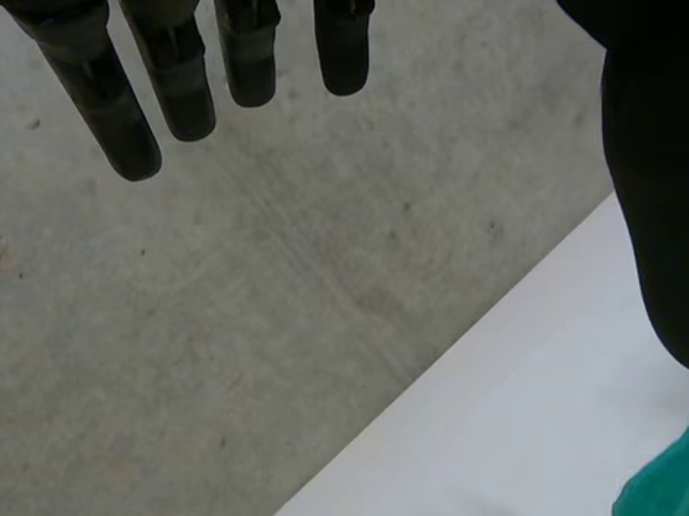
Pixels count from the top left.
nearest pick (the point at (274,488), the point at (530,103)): the point at (274,488)
